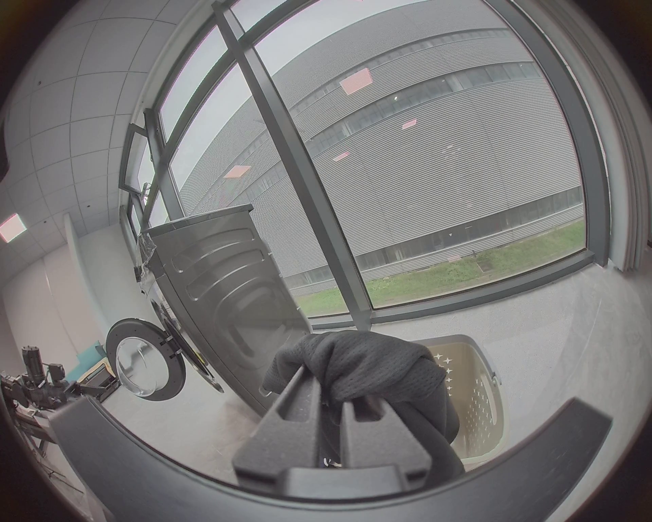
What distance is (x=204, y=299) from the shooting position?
415 millimetres

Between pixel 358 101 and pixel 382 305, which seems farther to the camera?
pixel 382 305

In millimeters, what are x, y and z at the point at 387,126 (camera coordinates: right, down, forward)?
(282, -613, 661)

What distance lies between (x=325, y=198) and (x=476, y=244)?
80.0cm

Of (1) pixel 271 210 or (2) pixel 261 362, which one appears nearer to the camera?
(2) pixel 261 362

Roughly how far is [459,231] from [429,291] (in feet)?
1.18

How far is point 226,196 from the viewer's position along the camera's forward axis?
46.31 inches

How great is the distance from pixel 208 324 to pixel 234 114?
126.8 centimetres

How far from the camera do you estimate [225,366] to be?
40.4 cm

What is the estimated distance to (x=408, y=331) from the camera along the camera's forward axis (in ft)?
2.68

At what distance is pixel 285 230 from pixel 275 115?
641mm

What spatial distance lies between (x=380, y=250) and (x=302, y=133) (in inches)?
29.75

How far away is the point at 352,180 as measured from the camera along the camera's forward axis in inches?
32.60

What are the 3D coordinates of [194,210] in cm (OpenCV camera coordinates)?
(-126.9, -48.8, 142.1)

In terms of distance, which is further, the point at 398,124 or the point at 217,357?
the point at 398,124

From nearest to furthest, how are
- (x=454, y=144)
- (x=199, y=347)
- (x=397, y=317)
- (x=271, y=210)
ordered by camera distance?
1. (x=199, y=347)
2. (x=454, y=144)
3. (x=397, y=317)
4. (x=271, y=210)

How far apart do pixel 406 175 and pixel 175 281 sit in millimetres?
945

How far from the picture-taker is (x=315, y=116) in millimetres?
753

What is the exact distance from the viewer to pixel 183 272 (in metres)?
0.38

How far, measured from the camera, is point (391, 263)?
36.02 inches

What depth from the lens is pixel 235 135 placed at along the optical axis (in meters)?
0.94

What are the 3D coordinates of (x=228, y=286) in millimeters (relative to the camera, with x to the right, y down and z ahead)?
(-293, 78, 487)

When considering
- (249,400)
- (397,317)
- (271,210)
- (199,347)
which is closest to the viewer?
(199,347)
